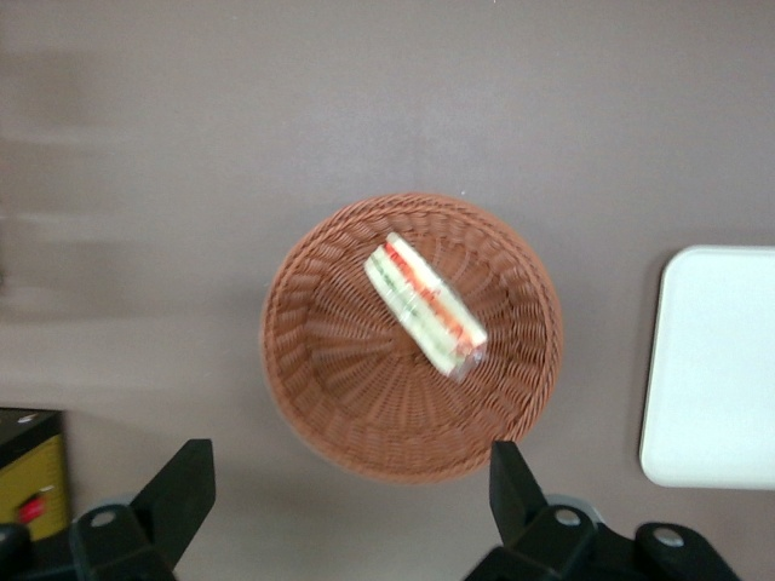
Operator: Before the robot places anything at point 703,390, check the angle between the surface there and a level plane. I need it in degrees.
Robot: About 0°.
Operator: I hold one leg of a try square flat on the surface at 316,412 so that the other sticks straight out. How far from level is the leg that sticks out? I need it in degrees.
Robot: About 37°.
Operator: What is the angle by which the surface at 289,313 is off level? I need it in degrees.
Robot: About 60°.
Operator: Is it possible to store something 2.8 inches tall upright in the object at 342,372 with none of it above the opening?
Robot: No.
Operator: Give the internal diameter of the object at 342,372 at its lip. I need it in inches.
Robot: About 10.8 inches.
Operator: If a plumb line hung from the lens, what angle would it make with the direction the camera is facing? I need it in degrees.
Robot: About 9°.
